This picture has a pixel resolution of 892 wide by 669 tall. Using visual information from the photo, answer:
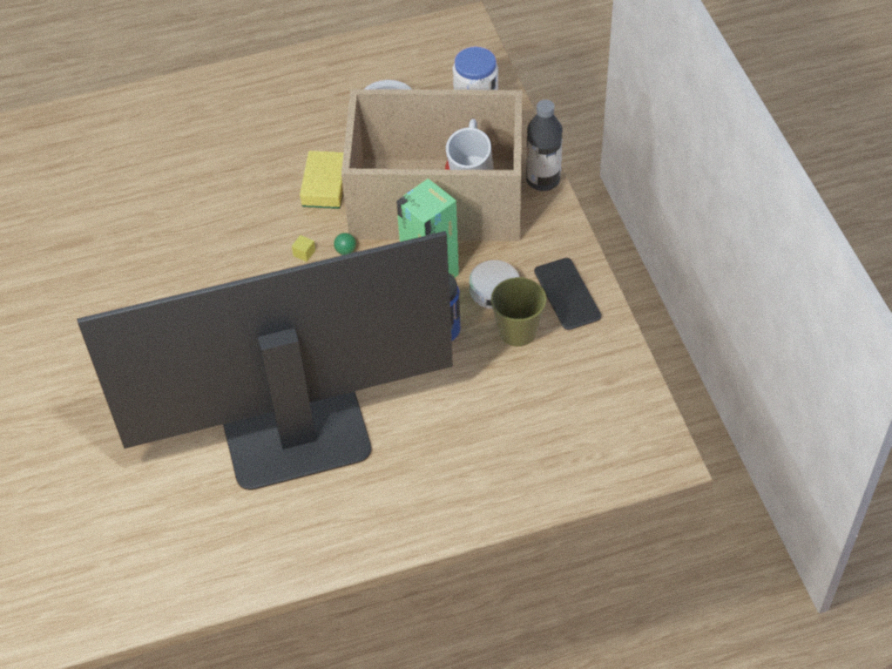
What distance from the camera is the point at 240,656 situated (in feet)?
9.579

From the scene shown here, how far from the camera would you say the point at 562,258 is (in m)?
2.658

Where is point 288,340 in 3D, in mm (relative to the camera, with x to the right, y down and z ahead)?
(-228, 8, 2231)

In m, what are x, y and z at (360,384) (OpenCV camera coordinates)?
(-0.134, 0.078, 2.404)

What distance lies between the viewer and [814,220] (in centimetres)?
248.0

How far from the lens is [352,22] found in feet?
12.988

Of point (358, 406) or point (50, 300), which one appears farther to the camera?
point (50, 300)

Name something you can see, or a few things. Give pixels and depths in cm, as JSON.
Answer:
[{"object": "cup", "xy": [517, 309], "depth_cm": 257.9}, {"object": "monitor", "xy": [277, 356], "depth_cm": 224.4}]

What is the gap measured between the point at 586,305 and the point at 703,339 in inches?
26.20

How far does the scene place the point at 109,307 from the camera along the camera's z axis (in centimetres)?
263.1

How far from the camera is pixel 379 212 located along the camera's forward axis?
8.676ft

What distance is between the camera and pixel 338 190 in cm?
273.0

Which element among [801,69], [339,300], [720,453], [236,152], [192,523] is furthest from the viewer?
[801,69]

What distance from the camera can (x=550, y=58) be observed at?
3.858 meters

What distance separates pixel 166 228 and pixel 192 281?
0.135 metres

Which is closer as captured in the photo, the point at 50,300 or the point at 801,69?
the point at 50,300

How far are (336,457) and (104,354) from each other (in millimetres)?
435

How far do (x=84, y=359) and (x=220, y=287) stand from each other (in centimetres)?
53.7
